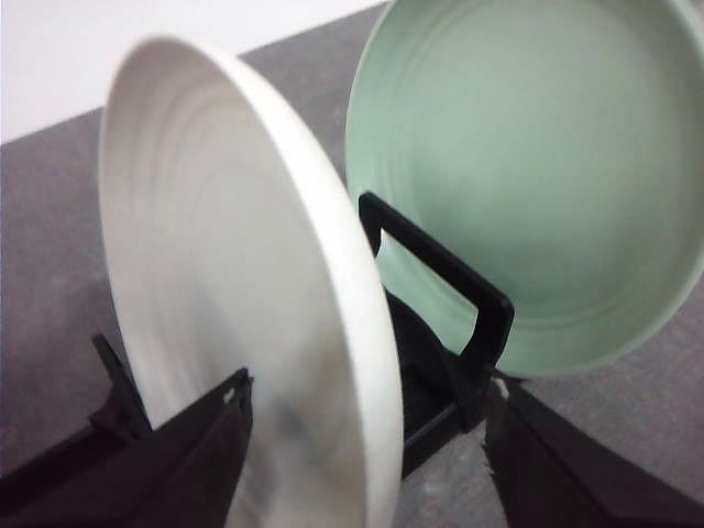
Figure out the depth difference between the spot at <150, 113> and the closer spot at <309, 383>
Reply in plain English.
About 27 millimetres further away.
Figure out the depth difference between the spot at <73, 24> and the closer spot at <661, 57>
Reply in plain English.
About 274 millimetres further away.
Figure out the depth difference between the spot at <461, 141> and the closer spot at <276, 432>
Reply in plain English.
About 84 millimetres further away.
